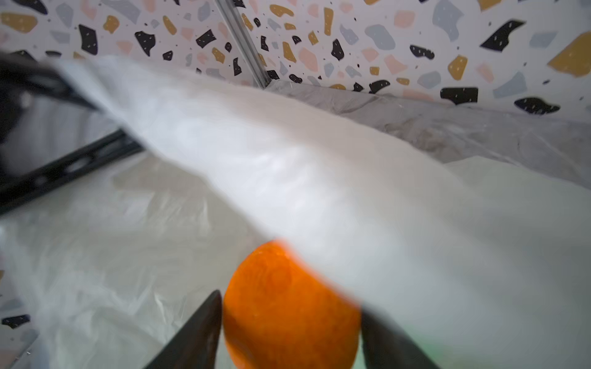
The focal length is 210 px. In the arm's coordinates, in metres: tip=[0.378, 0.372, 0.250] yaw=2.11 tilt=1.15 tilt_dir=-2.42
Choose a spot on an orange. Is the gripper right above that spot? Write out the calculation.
Orange: pixel (287, 326)
Spot straight below the gripper: (292, 301)
Error right in the picture ~ 0.006 m (measured in the arm's xy plane; from this camera angle, the point appears left of the landing spot)
Error up in the picture ~ -0.011 m
Picture right, in the arm's axes = (cos(yaw), sin(yaw)) = (cos(2.11), sin(2.11)) = (-0.513, 0.858)
Picture up, in the arm's axes = (-sin(yaw), cos(yaw)) = (-0.858, -0.513)
Move = error right * picture right + error up * picture up = 0.006 * (-0.513, 0.858) + (-0.011) * (-0.858, -0.513) = (0.006, 0.011) m
New position = tip + move = (0.378, 0.372) + (0.006, 0.011) = (0.384, 0.383) m
Length of the move = sqrt(0.006**2 + 0.011**2) = 0.013 m
Lined up (within 0.02 m)? 0.013 < 0.02, so yes
